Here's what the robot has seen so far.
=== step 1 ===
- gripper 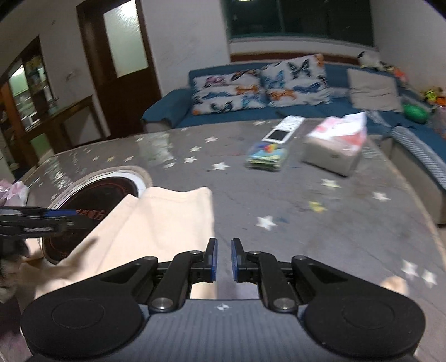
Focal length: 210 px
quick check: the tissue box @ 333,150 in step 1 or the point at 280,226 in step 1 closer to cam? the point at 280,226 in step 1
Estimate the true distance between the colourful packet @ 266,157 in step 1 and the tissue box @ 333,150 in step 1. 11.5 cm
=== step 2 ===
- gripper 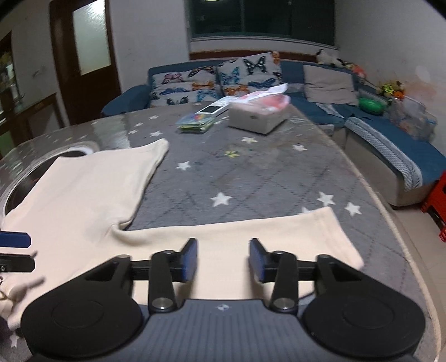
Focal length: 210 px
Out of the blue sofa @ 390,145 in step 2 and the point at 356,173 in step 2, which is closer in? the point at 356,173 in step 2
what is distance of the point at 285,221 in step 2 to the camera 19.5 cm
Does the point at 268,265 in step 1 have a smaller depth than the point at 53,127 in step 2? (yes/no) yes
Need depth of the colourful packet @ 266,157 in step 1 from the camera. 34.4 cm
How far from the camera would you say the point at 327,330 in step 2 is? 3.9 cm
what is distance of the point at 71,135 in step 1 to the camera 228.9 cm
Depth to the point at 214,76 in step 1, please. 167.7 cm
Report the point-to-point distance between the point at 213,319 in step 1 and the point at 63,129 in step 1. 308.3 cm
